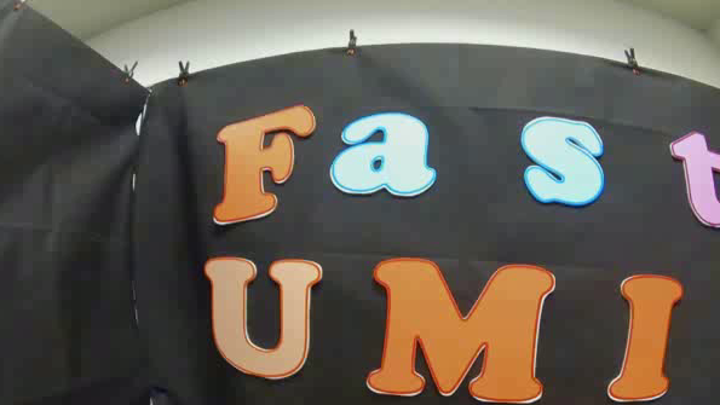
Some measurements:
Can you tell if the surface at (680, 209) is closer to the camera than the surface at (151, 146)? Yes or no?

Yes.

How far does the surface at (497, 50) lie from the point of view of this shot? Tell me briefly.

Somewhere near 911 mm.

Compare the depth of the surface at (587, 291) and the surface at (519, 177); which is closer to the camera? Tell me briefly.

The nearer one is the surface at (587, 291).

Straight-line distance, the surface at (506, 255) to the surface at (151, 146)? Tell me briefly.

Approximately 1093 mm.

What's the z-distance of the surface at (623, 308) from the camera? Tell me briefly.

Roughly 594 mm from the viewpoint.

How far away does the surface at (506, 255) sit from the point where this was shot? Tell me briefly.

Close to 708 mm.

So how far is the surface at (680, 209) from the surface at (497, 50)? Tell me briefly.

618 mm

